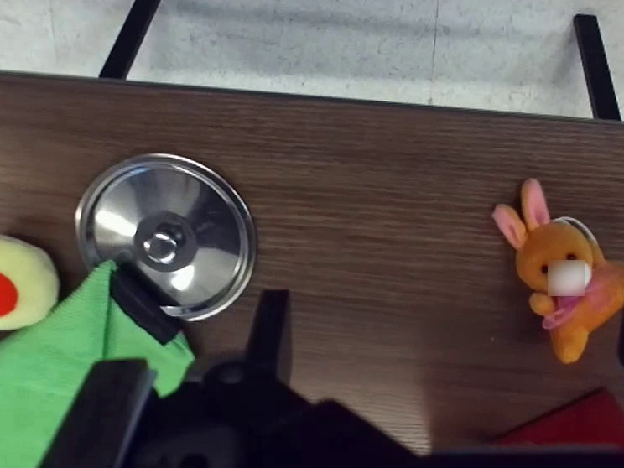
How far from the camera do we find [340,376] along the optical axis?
0.365m

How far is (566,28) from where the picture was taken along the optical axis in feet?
3.099

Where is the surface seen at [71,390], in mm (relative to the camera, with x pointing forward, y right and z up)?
(375, -142, -93)

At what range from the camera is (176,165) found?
0.333 m

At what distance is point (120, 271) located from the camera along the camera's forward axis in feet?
1.132

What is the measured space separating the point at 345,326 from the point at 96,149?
0.167m

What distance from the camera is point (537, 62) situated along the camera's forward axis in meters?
0.968

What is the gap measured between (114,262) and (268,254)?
84mm

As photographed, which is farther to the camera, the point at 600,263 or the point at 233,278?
the point at 233,278

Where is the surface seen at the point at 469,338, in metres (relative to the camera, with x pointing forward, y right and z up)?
(0.348, 0.091, -0.060)

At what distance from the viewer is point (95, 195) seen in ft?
1.122

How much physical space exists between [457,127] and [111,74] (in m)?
0.660

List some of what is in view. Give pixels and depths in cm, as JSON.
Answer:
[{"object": "stuffed animal", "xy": [585, 305], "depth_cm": 31.0}]

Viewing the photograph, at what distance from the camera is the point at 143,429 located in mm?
99

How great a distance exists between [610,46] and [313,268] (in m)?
0.821

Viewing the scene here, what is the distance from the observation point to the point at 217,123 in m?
0.326

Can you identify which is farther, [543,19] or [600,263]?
[543,19]

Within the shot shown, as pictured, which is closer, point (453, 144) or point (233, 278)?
point (453, 144)
